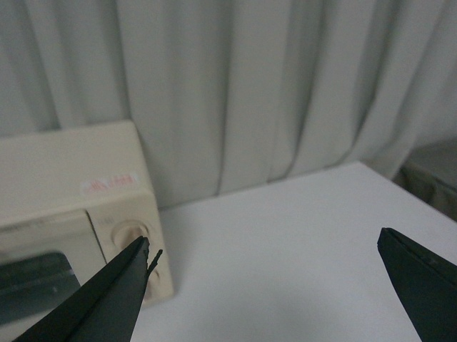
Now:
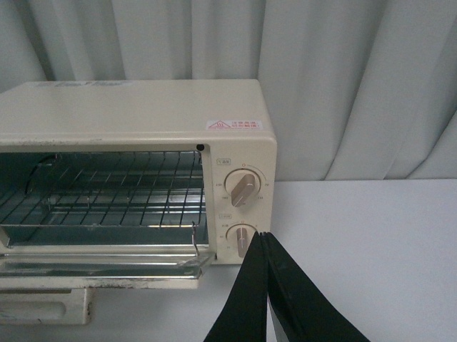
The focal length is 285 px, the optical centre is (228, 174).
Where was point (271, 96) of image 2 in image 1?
[149, 133]
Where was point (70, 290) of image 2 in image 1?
out of view
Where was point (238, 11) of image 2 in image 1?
[96, 60]
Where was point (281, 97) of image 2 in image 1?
[159, 132]
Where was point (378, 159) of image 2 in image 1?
[257, 169]
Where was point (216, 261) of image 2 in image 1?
hidden
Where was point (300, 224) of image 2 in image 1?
[202, 244]
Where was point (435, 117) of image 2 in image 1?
[292, 127]
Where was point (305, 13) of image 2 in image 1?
[163, 57]
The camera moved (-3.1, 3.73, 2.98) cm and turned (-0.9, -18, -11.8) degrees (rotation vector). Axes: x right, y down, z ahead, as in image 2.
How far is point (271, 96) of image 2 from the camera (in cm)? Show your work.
Match in image 1: (149, 133)
Lens distortion: small
With the camera's turn undone = (149, 133) rotated by (0.9, 18, 11.8) degrees = (250, 124)
Shift in y = 124 - 96 = 28 px
Pixels from centre = 124 - 174 = -50 px
Depth = (focal length * move down - pixels from centre * move ahead) / shift = (285 * 3.73 - (-50) * 2.98) / 28 = (1063.05 - (-149)) / 28 = 1212.05 / 28 = 43.3 cm
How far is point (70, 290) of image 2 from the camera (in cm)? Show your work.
Match in image 1: out of view, so can't triangulate
Depth ~ 20.2 cm
